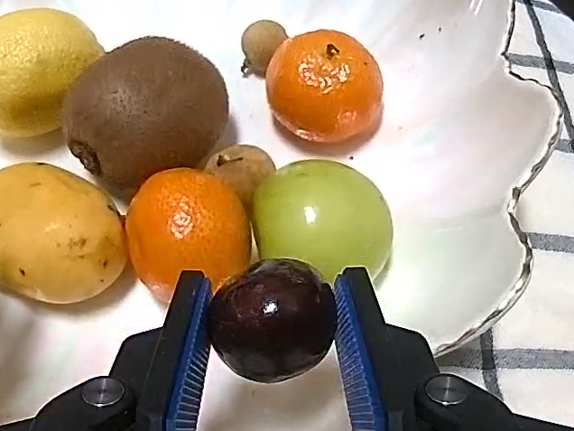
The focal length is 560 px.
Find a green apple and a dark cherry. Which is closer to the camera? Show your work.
Green apple: pixel (319, 212), depth ≈ 16.9 cm
Dark cherry: pixel (274, 318), depth ≈ 10.6 cm
Compare the depths: 10.6 < 16.9
Closer: dark cherry
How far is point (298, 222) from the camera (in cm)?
17.0
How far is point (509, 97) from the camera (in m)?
0.19
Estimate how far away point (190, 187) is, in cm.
17.5
